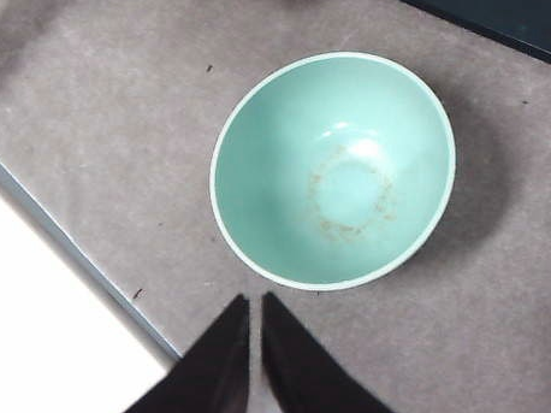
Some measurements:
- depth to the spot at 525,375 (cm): 25.7
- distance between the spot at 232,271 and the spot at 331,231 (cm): 6.4
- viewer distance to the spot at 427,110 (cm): 25.5
